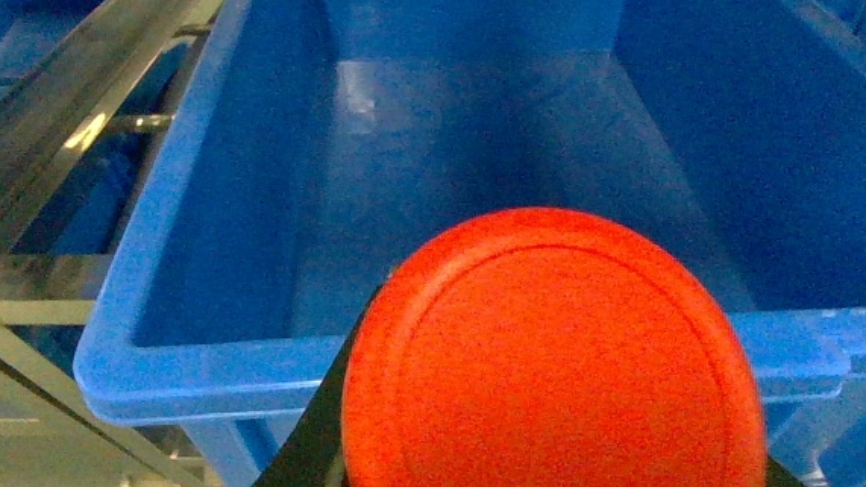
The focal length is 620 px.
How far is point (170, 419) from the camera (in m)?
0.184
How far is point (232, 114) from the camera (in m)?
0.316
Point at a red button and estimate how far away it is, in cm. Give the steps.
Pixel: (554, 372)
Edges: (348, 364), (748, 364)
Apparent size = 748 - 348 = 400 px
Actual size ≈ 4.1 cm
Depth = focal length * actual size / apparent size = 620 * 4.1 / 400 = 6.4 cm
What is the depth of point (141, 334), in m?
0.197
